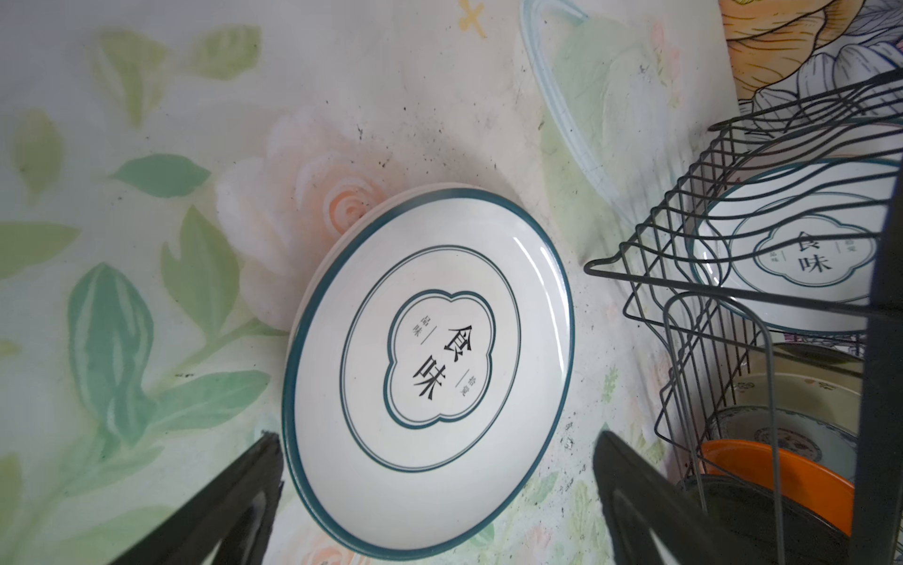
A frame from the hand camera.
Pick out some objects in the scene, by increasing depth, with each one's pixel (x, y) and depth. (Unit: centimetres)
1. white plate: [429, 364]; 16.9 cm
2. black bowl: [746, 510]; 31.4 cm

